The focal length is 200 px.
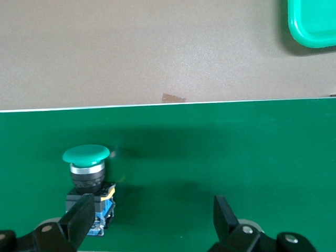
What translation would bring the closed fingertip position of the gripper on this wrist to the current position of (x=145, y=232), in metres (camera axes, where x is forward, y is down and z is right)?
(0.035, 0.044, -0.012)

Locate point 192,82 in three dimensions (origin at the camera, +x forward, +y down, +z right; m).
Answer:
(0.249, -0.054, 0.028)

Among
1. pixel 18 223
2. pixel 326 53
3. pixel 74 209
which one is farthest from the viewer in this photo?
pixel 326 53

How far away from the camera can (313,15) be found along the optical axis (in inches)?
8.97

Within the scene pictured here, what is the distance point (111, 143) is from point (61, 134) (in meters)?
0.05

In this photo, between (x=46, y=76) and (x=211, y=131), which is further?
(x=46, y=76)

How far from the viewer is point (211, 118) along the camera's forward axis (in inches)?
7.11

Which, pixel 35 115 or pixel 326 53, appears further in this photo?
pixel 326 53

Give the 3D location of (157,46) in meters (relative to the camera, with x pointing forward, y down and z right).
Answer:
(0.247, -0.098, -0.014)

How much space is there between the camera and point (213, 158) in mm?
185

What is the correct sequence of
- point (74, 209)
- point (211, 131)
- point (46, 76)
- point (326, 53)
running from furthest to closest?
point (46, 76) > point (326, 53) > point (211, 131) > point (74, 209)

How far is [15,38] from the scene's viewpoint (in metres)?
0.26

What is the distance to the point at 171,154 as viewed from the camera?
18.7cm

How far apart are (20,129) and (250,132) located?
215mm

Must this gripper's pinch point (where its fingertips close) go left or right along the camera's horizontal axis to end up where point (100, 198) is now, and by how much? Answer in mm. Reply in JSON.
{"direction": "left", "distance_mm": 47}

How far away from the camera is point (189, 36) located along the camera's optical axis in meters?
0.24

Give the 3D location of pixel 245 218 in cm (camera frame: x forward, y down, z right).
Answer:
(19.0, 8.7, 7.1)

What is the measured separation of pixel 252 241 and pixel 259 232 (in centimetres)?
1.0

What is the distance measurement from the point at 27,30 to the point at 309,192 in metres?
0.36

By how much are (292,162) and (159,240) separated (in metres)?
0.15

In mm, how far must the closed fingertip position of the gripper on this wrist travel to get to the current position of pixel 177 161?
41

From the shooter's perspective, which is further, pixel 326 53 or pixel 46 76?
pixel 46 76

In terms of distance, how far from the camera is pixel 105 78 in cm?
25.6

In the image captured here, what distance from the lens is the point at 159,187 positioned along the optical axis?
192 mm

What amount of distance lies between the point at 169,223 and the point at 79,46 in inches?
9.13

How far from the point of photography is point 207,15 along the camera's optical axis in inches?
9.37

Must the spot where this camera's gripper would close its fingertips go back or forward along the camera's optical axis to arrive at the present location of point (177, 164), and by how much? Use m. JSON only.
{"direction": "forward", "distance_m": 0.024}
